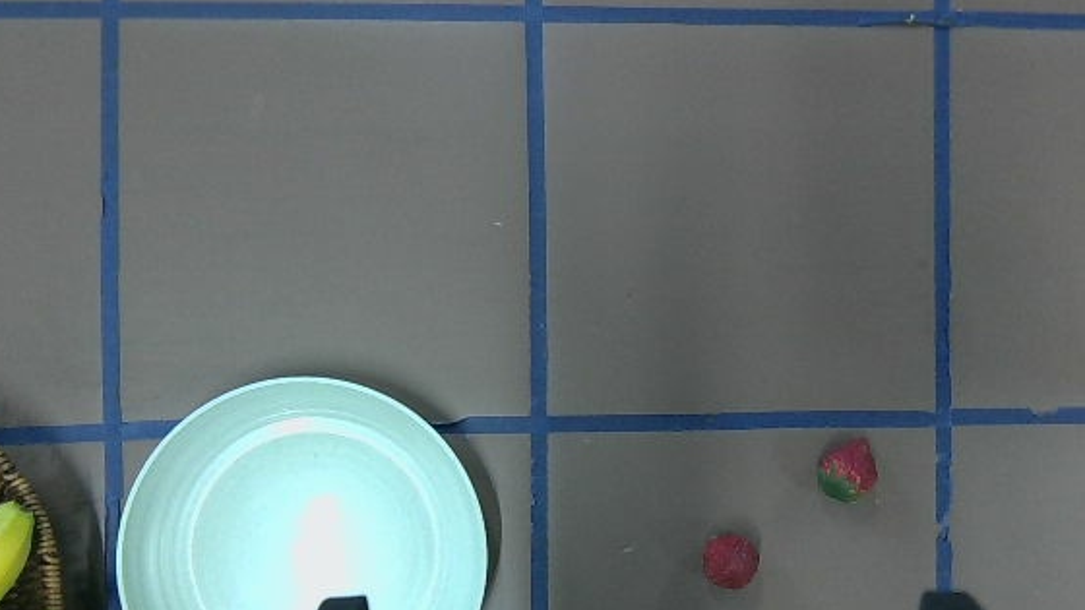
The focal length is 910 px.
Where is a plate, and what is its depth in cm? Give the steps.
Position in the image: (301, 490)
Edges: (120, 532), (484, 563)
Apparent span = sqrt((484 - 120)^2 + (563 - 532)^2) = 365 px
True span: about 19.3 cm
Distance from the camera = focal length * true span / apparent span = 910 * 19.3 / 365 = 48.1 cm
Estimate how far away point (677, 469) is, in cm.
51.9
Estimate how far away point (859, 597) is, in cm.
52.8
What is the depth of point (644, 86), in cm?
51.6
